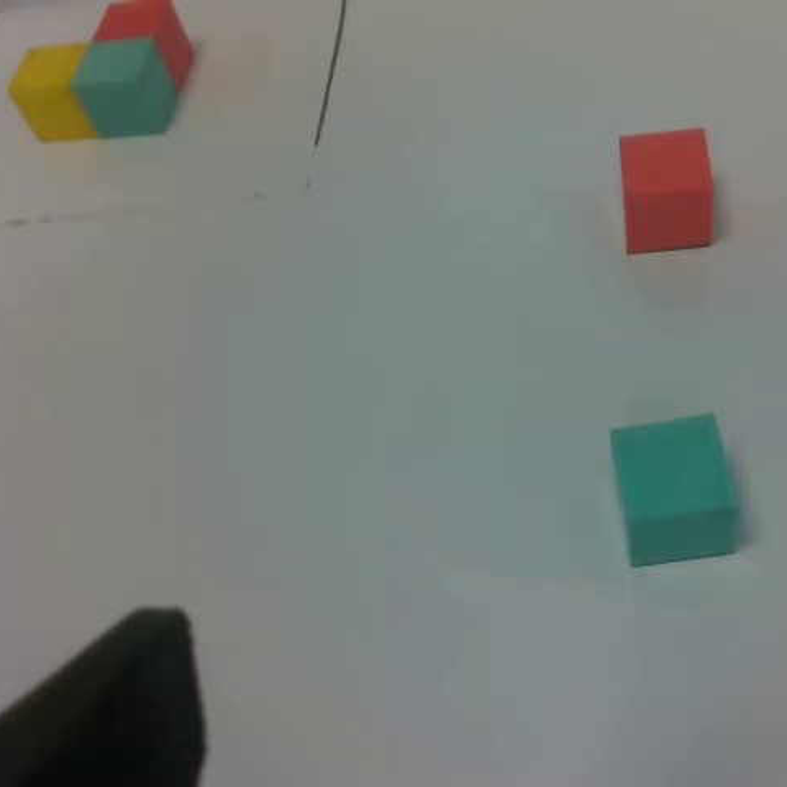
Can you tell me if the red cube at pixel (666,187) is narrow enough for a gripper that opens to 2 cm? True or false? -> False.
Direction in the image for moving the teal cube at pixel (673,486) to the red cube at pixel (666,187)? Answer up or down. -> Up.
